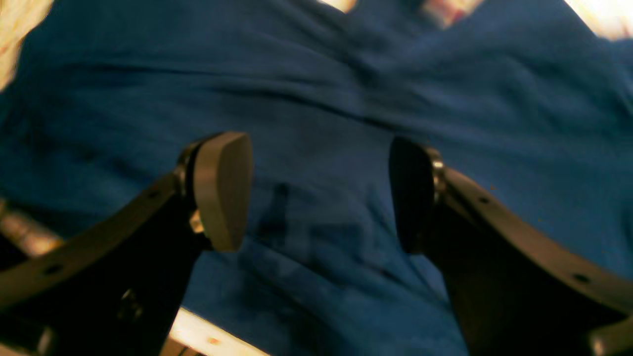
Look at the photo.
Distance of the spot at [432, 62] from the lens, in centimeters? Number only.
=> 19.4
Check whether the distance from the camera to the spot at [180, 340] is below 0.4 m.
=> Yes.
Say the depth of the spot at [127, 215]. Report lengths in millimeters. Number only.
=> 68
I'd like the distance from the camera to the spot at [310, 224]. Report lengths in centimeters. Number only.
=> 21.0
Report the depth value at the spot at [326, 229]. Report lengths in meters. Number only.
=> 0.207
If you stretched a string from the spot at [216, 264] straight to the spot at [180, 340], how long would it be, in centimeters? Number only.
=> 7.6
